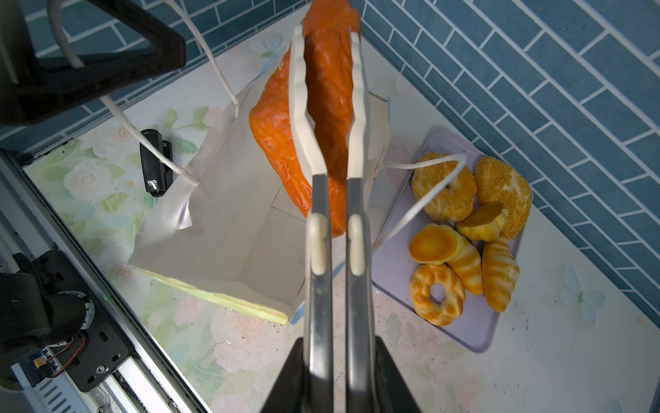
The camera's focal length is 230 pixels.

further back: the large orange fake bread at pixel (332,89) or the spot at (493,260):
the spot at (493,260)
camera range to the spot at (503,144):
50.9 centimetres
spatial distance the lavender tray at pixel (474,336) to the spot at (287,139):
49.6 centimetres
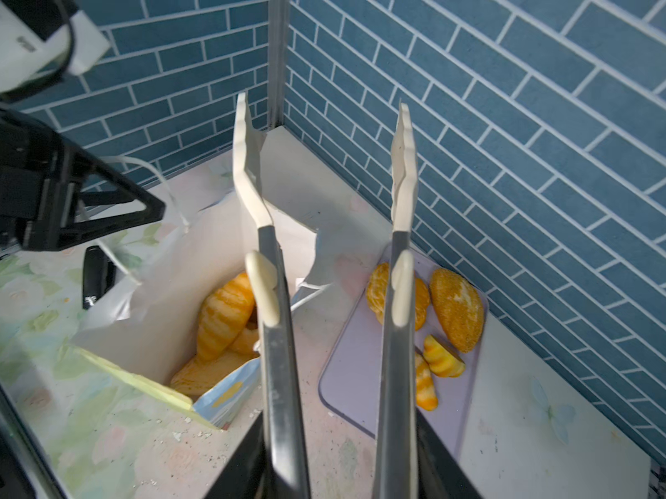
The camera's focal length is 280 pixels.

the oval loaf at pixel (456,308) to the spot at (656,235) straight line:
29.5 centimetres
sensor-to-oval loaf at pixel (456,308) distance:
55.4 centimetres
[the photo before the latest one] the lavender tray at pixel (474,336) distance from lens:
44.4 centimetres
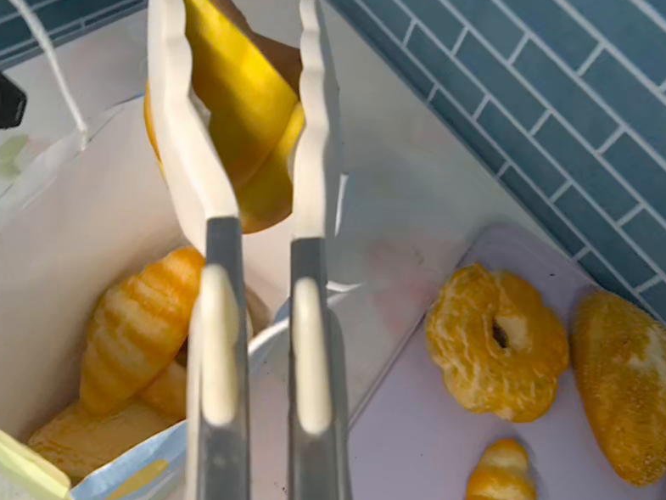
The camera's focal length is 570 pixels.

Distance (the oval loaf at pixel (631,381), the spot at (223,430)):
53.7 centimetres
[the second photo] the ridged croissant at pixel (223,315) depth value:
38.5 centimetres
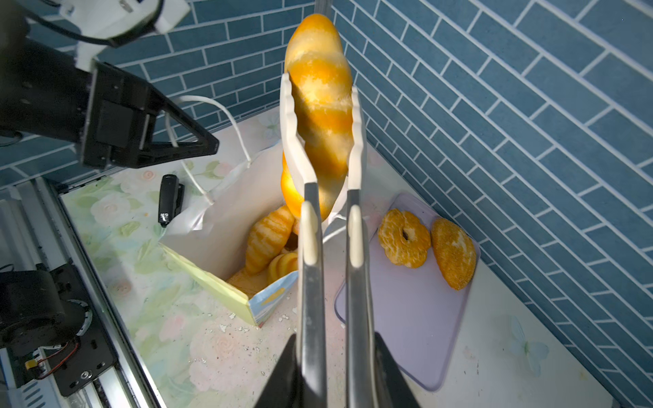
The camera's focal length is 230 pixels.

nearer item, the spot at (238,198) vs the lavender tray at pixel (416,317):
the spot at (238,198)
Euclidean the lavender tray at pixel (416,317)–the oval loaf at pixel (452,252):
16.5 centimetres
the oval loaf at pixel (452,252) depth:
54.6 centimetres
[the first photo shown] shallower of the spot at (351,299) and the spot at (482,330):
the spot at (351,299)
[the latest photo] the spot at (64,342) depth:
36.2 centimetres
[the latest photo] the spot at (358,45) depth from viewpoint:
61.4 centimetres
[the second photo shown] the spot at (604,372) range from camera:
54.4 centimetres
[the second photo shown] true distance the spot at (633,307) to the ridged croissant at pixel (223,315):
64.8 centimetres
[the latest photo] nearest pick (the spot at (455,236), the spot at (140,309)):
the spot at (140,309)
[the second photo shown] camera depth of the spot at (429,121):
53.8 centimetres
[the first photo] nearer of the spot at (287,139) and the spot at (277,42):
the spot at (287,139)
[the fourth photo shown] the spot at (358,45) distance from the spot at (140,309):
75.1 centimetres
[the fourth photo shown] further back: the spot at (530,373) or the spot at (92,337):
the spot at (530,373)
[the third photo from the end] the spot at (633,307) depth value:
45.3 centimetres
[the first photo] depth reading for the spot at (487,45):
42.6 centimetres
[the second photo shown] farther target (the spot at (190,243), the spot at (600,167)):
the spot at (600,167)
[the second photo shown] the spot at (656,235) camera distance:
39.2 centimetres
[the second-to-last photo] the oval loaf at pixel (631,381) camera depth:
53.1 centimetres
